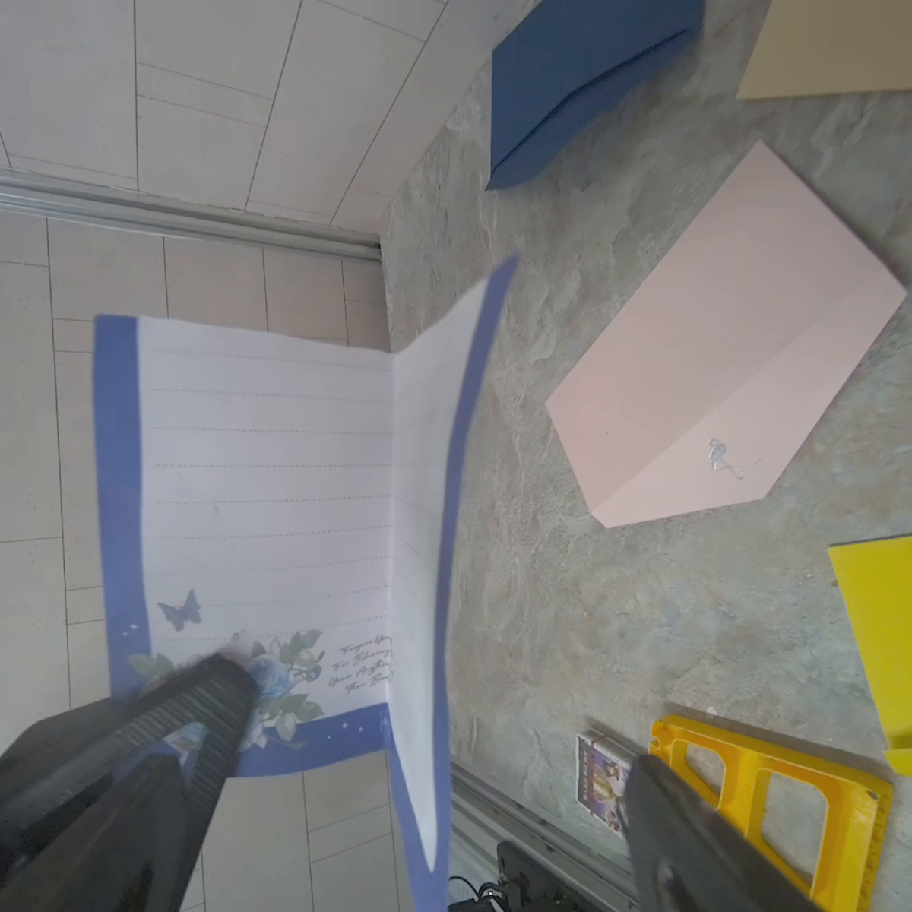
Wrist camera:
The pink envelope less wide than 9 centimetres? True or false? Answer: false
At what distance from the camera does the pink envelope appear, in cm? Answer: about 35.6 centimetres
